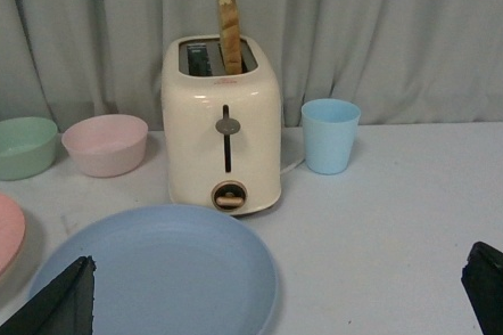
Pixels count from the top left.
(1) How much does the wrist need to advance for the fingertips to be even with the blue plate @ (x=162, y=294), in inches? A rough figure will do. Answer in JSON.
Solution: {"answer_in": 9}
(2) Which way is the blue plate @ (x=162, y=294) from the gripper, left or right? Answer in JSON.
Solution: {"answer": "left"}
